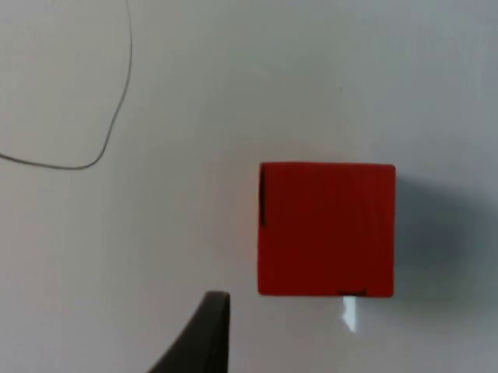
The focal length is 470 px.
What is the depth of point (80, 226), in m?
0.232
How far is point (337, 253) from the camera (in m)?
0.173
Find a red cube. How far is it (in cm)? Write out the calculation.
Pixel: (325, 237)
Edge pixels: (259, 228), (393, 230)
Apparent span = √((393 - 259)² + (230 - 228)²) = 134 px
Actual span ≈ 4.8 cm
Distance = focal length · actual span / apparent span = 470 · 4.8 / 134 = 16.8 cm
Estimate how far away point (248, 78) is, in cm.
22.6
